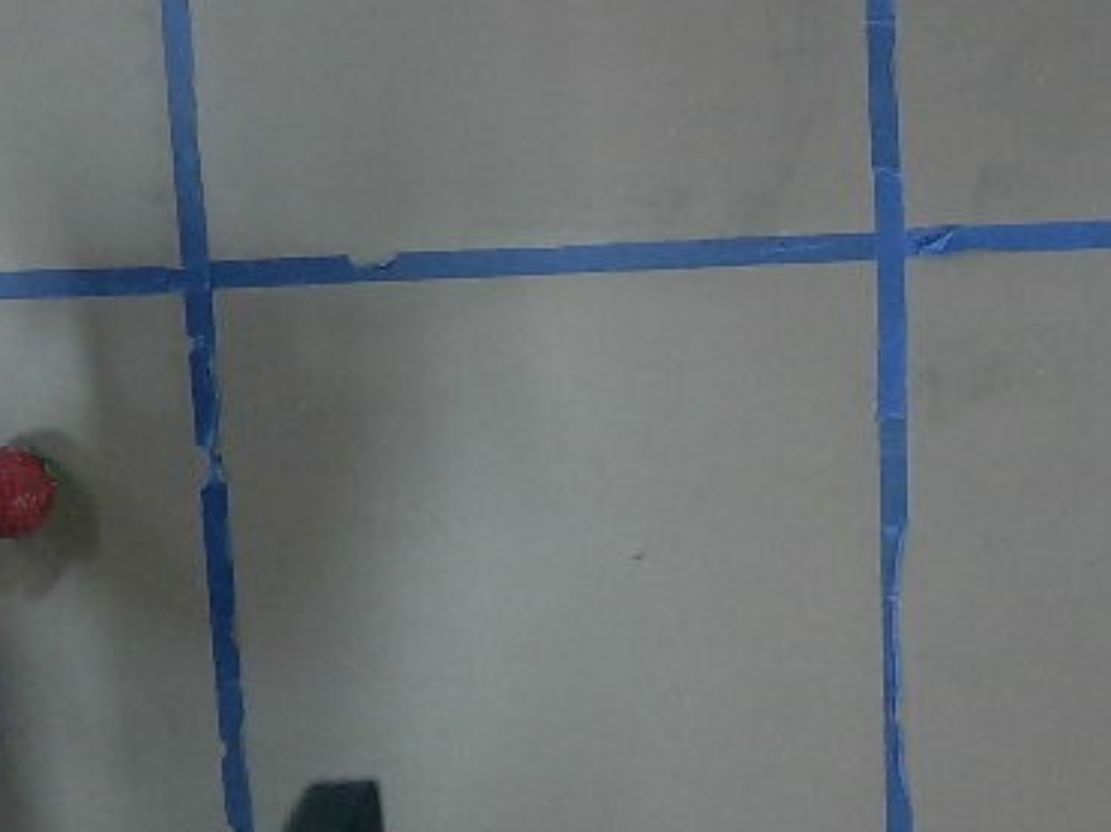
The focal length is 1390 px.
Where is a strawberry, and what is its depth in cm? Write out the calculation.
Position in the image: (7, 483)
Opposite edges: (5, 447), (5, 537)
Span in the image = 537 - 447 = 90 px
True span ≈ 3.0 cm
Depth = focal length · true span / span in the image = 1390 · 3.0 / 90 = 46.3 cm
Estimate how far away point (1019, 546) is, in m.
0.50
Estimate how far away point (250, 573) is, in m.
0.50
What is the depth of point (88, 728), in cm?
50.5
